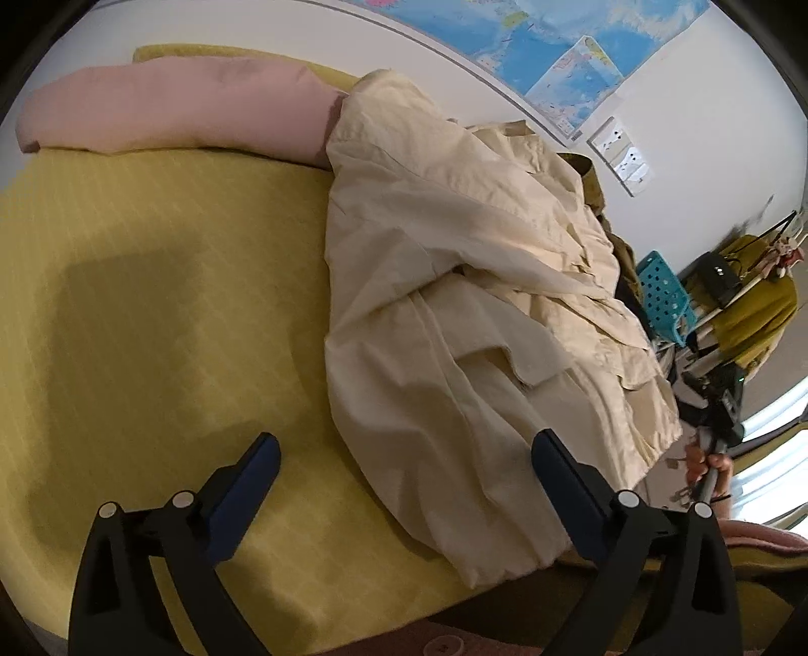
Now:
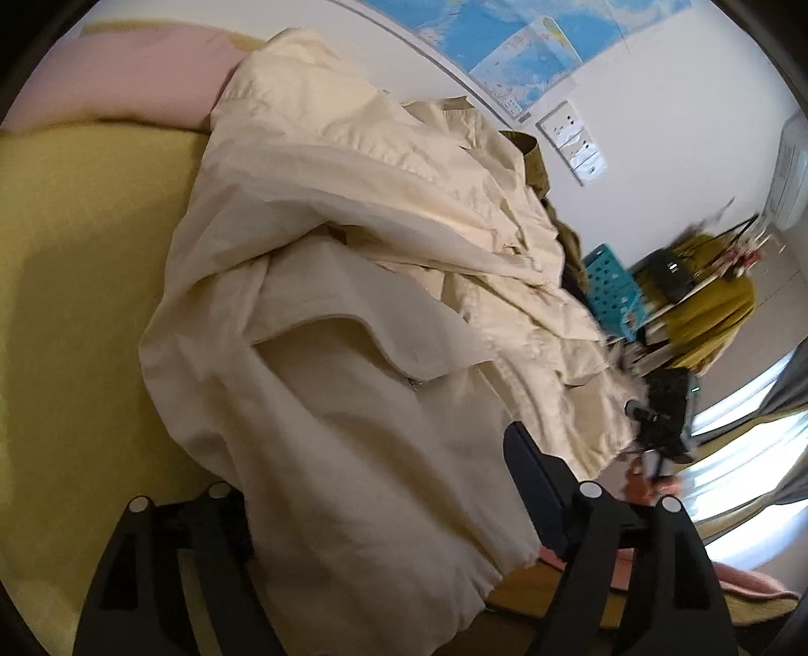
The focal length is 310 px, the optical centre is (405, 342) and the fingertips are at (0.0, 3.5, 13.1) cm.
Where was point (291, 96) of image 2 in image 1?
[397, 141]
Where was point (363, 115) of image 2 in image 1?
[456, 156]
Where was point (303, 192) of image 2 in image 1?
[446, 239]
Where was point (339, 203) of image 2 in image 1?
[472, 250]
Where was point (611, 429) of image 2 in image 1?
[661, 429]
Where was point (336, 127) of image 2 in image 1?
[435, 168]
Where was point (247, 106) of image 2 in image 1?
[363, 149]
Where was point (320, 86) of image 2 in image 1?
[419, 130]
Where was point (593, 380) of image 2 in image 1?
[645, 386]
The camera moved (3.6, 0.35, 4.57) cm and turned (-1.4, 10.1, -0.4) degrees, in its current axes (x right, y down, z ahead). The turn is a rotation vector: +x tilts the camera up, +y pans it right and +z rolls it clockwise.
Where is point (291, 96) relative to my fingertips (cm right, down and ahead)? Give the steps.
Match in image 1: (397, 141)
Lens distortion: too large to triangulate
Depth: about 14.2 cm
Right of the camera: about -7.3 cm
Down from the camera: about -15.8 cm
From the fingertips = (right, down, depth) - fingertips = (-7.3, -15.8, 14.2) - (0.0, 3.5, 13.1) = (-7.3, -19.3, 1.1) cm
Between the fingers? no
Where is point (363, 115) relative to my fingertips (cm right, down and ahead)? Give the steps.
Match in image 1: (456, 156)
Lens distortion: too large to triangulate
Depth: about 18.8 cm
Right of the camera: about -3.1 cm
Down from the camera: about -17.3 cm
From the fingertips = (right, down, depth) - fingertips = (-3.1, -17.3, 18.8) - (0.0, 3.5, 13.1) = (-3.1, -20.8, 5.7) cm
Between the fingers? no
